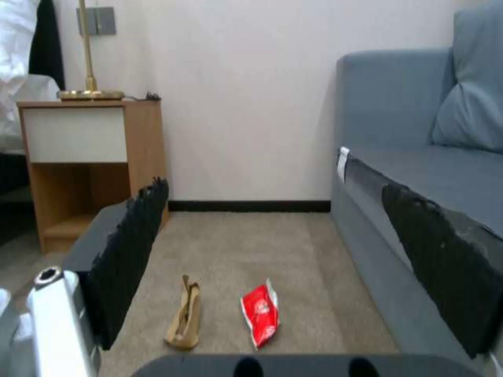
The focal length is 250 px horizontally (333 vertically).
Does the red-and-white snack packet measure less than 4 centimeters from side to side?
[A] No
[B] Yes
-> A
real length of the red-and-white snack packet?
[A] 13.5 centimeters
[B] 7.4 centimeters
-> A
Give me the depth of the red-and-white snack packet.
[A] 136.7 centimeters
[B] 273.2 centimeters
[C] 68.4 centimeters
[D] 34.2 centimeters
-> C
